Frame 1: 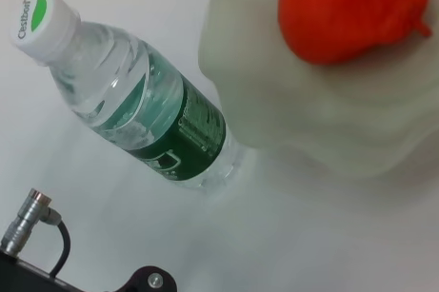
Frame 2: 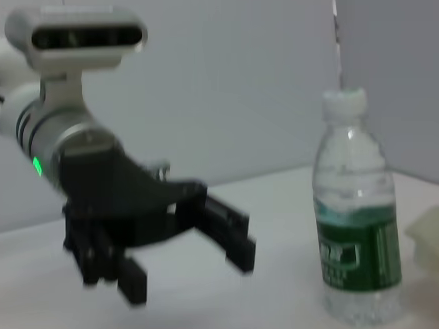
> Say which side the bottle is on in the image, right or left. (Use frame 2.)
right
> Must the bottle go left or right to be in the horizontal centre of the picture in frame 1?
right
